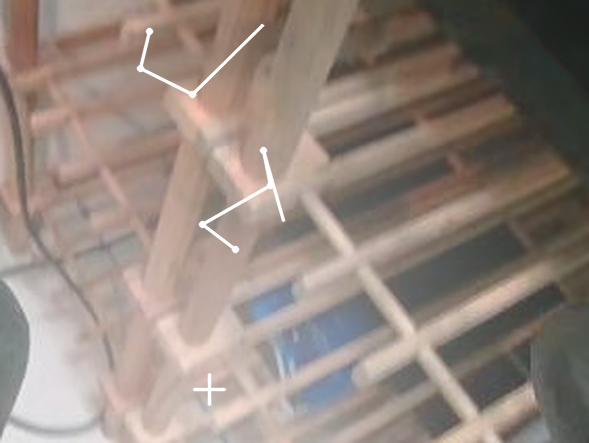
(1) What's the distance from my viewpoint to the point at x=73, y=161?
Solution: From the viewpoint of this photo, the point at x=73, y=161 is 67.3 cm away.
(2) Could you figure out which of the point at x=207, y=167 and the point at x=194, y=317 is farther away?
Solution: In terms of distance to the camera, between the point at x=207, y=167 and the point at x=194, y=317 the larger belongs to the point at x=194, y=317.
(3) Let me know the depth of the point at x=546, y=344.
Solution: The point at x=546, y=344 is at a depth of 10.2 cm.
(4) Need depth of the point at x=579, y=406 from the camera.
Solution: Looking through the camera, the point at x=579, y=406 is about 9.3 cm away.
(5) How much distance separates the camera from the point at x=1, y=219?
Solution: The point at x=1, y=219 sits 81.4 cm from the camera.
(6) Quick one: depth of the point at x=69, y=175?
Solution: From the viewpoint of this photo, the point at x=69, y=175 is 68.4 cm away.
